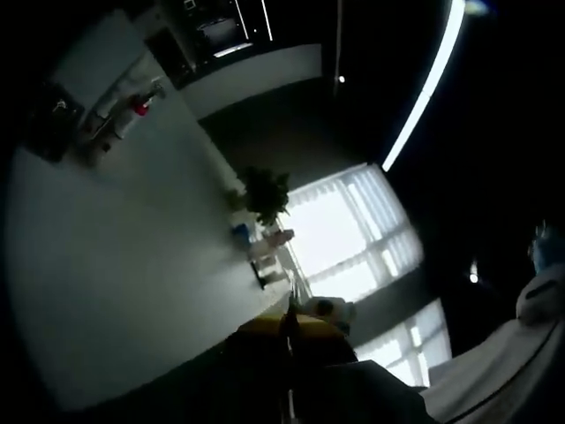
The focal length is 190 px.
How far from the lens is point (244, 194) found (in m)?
1.04

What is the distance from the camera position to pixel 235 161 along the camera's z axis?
2.61 m

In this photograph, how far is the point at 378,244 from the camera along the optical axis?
2.38m

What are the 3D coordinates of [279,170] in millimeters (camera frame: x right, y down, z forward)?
(-166, -868, 2575)

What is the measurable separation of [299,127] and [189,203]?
9.020 feet

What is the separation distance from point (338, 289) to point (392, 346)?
126.0 cm

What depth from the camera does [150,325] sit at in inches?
8.01

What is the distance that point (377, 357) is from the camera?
1.99 meters

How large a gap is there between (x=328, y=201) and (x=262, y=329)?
2.53 metres

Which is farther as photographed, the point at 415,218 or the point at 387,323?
the point at 415,218

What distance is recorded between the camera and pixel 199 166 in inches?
28.76

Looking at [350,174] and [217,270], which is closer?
[217,270]

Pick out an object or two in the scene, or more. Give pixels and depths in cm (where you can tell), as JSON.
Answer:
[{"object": "bright window", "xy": [349, 234]}, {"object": "light strip", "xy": [428, 84]}, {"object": "white table", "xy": [115, 265]}, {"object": "plant", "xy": [265, 194], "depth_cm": 106.3}]

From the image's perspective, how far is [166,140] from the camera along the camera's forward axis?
1.555 ft

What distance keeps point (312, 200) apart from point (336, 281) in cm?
112.0

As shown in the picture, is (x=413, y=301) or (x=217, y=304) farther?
(x=413, y=301)

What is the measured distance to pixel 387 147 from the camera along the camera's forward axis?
7.993ft

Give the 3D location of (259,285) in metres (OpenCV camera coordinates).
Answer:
(-0.159, 0.273, 0.898)
